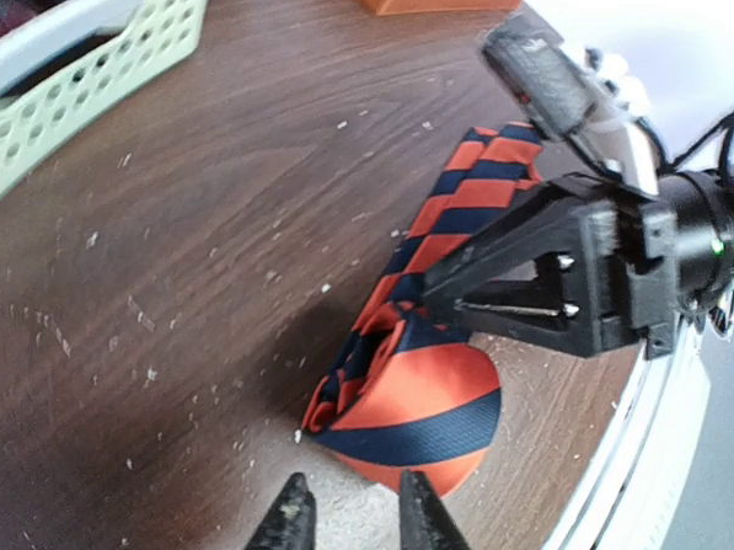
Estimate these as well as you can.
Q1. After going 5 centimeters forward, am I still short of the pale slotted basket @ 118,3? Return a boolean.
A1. True

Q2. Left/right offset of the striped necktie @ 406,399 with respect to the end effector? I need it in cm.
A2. right: 1.6

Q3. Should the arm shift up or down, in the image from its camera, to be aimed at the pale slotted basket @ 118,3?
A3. up

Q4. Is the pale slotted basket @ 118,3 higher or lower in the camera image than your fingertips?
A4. Higher

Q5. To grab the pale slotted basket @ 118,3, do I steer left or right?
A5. left

